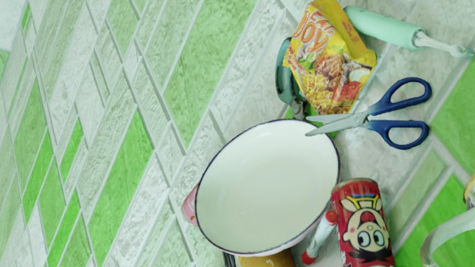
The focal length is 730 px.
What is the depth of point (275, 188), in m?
0.864
